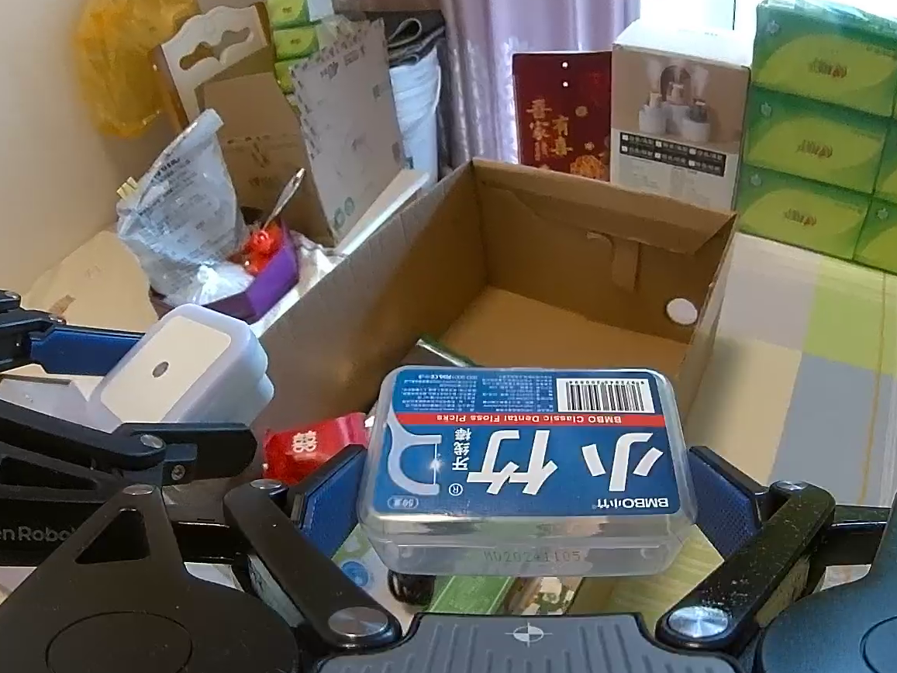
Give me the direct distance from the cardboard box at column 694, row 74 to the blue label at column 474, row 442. ~451 millimeters
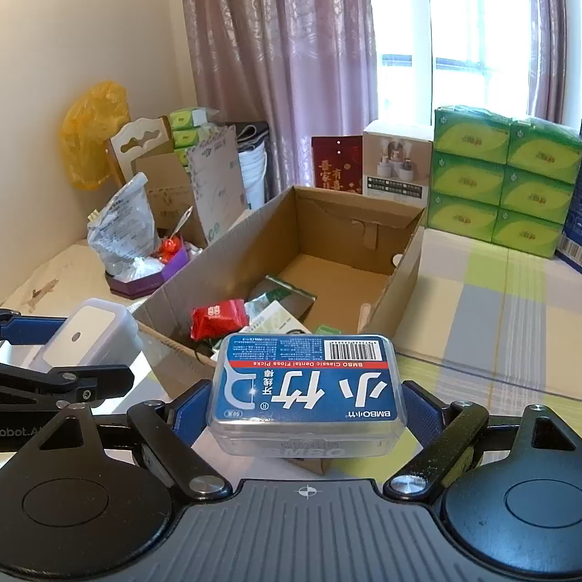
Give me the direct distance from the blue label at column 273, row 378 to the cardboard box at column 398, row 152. ~547 millimeters
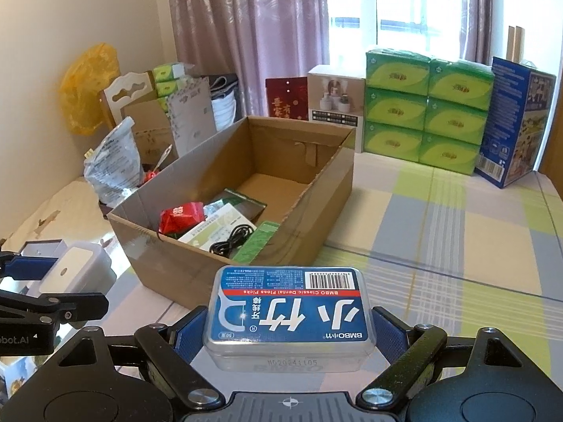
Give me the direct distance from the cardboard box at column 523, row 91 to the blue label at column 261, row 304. ~609 millimeters
